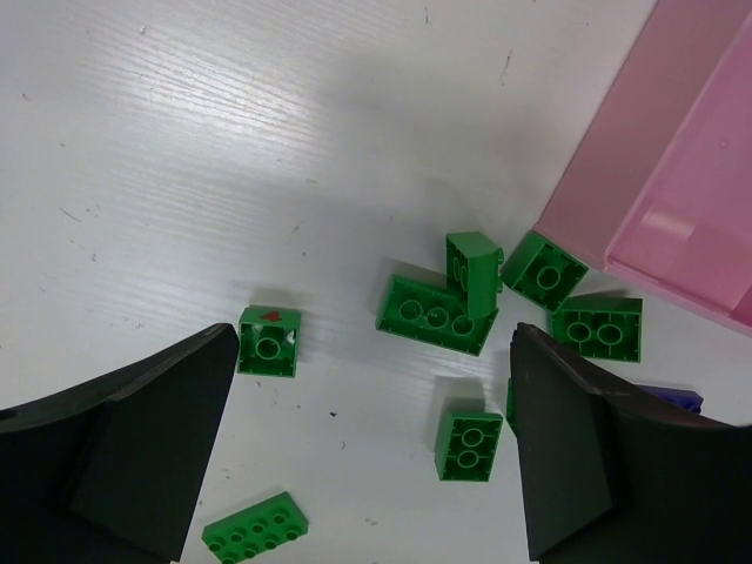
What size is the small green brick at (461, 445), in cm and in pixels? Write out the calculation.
True size ~ 3.7 cm
Opposite edges: (436, 444), (496, 448)
Apparent size = sqrt((496 - 436)**2 + (448 - 444)**2) = 60 px
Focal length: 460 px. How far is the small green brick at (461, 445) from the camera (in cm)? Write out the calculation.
Distance = focal length * true size / apparent size = 460 * 3.7 / 60 = 28.4 cm
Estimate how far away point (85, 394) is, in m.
0.09
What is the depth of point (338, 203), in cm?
24.4
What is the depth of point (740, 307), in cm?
27.8
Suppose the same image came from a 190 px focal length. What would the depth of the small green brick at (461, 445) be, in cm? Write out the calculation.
Distance = focal length * true size / apparent size = 190 * 3.7 / 60 = 11.7 cm
